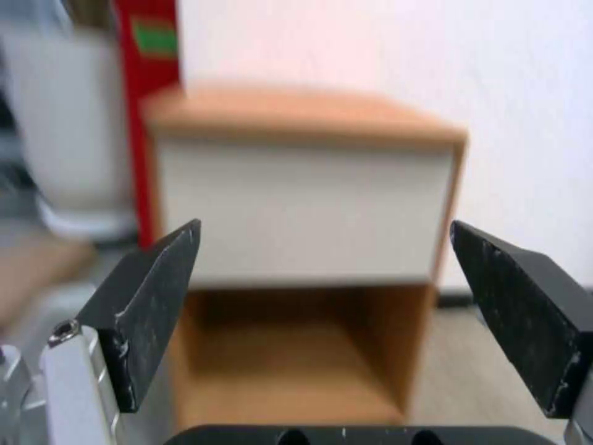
[request] How far from point (x=503, y=23) is point (x=104, y=242)? I need it in m. A rough figure will do.
[reply] Best guess: 1.21 metres.
[request] Estimate the distance from the camera to point (x=104, y=242). I need it in m. A rough figure will do.
[reply] That's 1.01 metres.
[request] Please tell me the depth of point (x=353, y=39) as seen from the camera. I need it in m. A rough figure will do.
[reply] Close to 0.62 metres.
